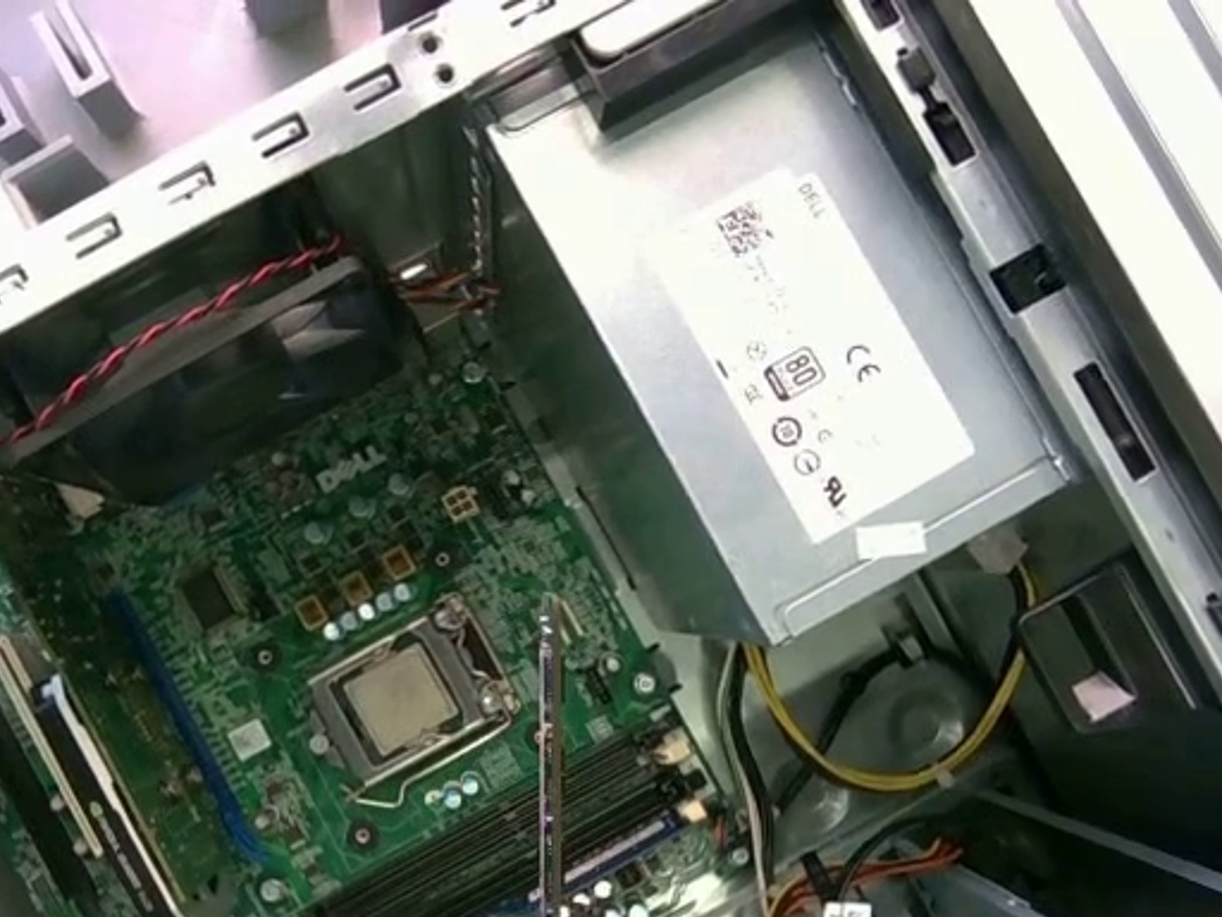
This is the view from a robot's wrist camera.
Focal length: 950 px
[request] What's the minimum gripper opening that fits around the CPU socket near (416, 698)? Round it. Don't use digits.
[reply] three inches
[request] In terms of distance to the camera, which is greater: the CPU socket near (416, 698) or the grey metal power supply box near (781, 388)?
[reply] the CPU socket
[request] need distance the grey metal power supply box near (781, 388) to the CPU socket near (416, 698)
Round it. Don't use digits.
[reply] seven inches
